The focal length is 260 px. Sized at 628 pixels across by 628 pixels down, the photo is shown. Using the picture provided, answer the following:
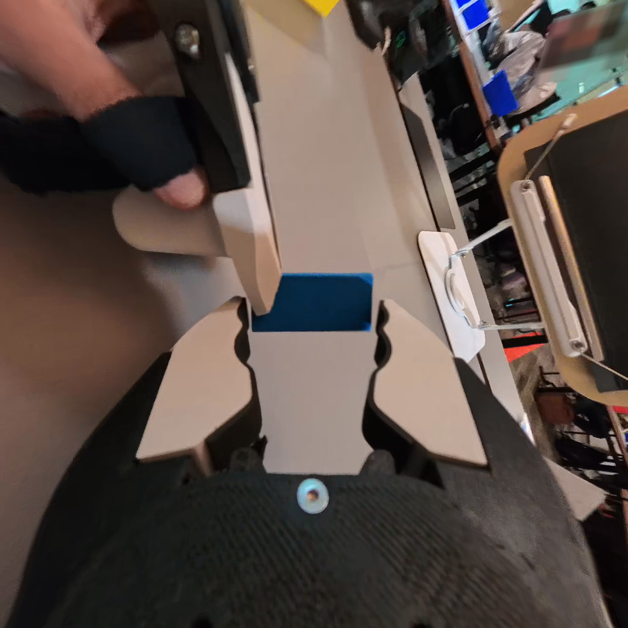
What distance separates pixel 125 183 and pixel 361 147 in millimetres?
346

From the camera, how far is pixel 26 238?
123mm

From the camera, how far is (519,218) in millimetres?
317

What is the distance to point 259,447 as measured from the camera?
17.3cm

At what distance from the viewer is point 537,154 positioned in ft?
0.99

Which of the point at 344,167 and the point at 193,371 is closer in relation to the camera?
the point at 193,371

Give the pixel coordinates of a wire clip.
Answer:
[445,288]

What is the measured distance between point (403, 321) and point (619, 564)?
2.66m

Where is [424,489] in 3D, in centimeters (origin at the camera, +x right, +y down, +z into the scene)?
(2.2, 3.5, 5.2)

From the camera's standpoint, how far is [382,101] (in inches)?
17.50

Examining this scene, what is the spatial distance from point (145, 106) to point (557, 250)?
0.40 metres

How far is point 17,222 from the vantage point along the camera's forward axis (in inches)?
4.82

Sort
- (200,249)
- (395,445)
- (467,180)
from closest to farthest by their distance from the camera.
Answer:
(395,445) → (200,249) → (467,180)

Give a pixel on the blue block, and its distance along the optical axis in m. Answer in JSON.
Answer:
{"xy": [322, 302], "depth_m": 0.129}

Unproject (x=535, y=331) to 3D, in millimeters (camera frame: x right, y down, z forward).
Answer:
(2335, 188, 2777)

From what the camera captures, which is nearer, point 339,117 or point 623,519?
point 339,117

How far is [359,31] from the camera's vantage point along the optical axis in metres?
0.43

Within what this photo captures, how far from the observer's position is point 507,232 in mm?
1818

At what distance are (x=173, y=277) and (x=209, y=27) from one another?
0.12m
